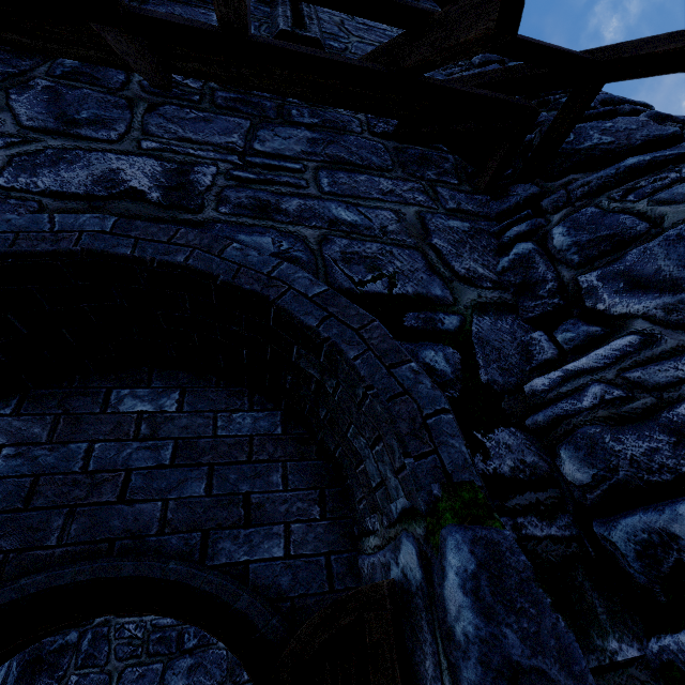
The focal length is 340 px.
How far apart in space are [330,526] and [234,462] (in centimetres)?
74

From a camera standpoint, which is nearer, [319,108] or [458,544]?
[458,544]

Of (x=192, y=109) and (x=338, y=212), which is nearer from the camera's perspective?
(x=338, y=212)

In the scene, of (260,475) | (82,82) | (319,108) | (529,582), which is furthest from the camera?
(319,108)

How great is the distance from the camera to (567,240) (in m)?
2.25

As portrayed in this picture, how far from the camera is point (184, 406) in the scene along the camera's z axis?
7.86 ft

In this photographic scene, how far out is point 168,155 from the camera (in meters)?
2.34

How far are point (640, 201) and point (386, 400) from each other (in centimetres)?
205

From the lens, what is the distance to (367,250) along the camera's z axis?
222 cm

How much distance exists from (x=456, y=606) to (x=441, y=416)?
678mm

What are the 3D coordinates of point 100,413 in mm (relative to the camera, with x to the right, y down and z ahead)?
(-1591, 467, 2248)

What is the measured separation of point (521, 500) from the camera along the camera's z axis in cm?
148

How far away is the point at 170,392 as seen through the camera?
7.98 ft

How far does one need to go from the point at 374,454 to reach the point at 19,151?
2707 millimetres

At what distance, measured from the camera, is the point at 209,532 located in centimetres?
201

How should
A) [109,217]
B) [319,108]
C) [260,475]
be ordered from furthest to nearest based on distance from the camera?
[319,108], [260,475], [109,217]

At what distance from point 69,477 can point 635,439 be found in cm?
290

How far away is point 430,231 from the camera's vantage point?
2.51 meters

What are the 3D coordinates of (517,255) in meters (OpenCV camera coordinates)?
(1.22, -0.61, 2.38)

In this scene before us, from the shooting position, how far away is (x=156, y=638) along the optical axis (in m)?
6.70

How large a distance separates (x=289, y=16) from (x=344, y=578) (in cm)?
618

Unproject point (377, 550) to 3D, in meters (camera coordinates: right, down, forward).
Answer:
(0.18, 1.09, 1.79)

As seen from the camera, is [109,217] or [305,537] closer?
[109,217]
